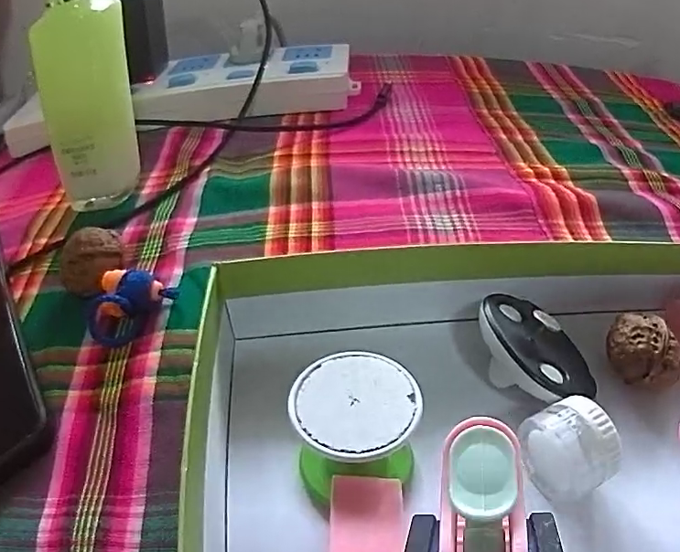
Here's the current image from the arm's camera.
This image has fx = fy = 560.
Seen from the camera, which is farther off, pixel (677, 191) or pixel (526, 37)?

Pixel (526, 37).

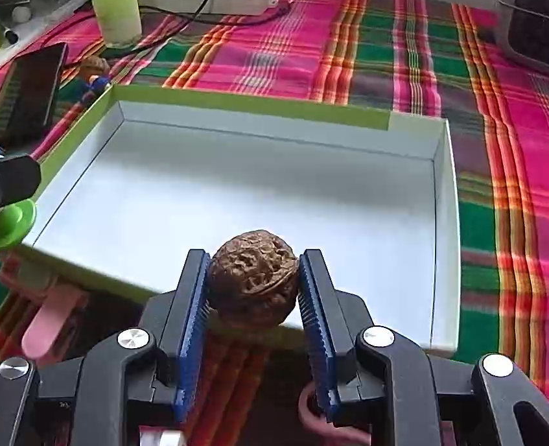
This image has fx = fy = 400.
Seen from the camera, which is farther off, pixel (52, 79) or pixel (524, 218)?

Pixel (52, 79).

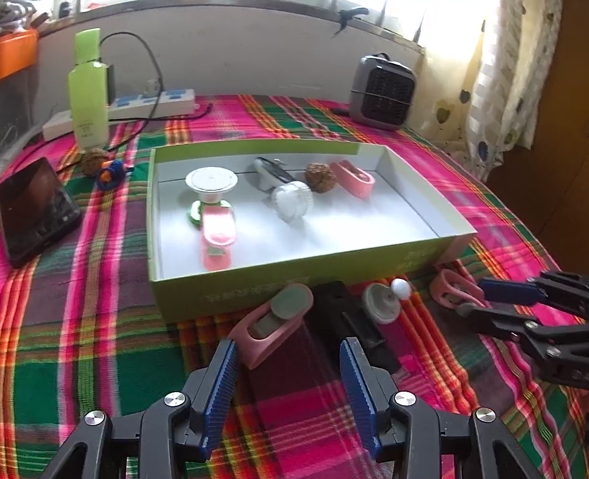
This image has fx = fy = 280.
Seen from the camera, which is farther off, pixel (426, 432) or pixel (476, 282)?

Pixel (476, 282).

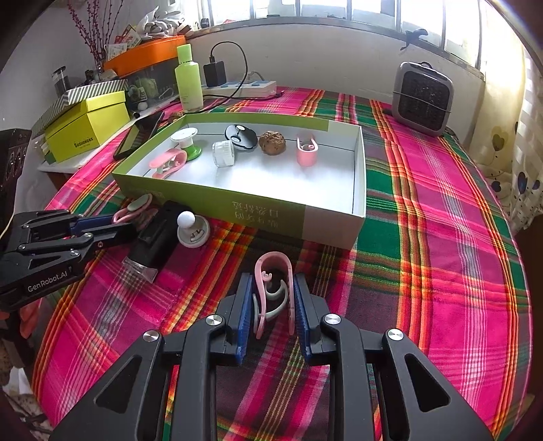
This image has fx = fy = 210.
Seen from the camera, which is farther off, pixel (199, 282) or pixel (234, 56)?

Pixel (234, 56).

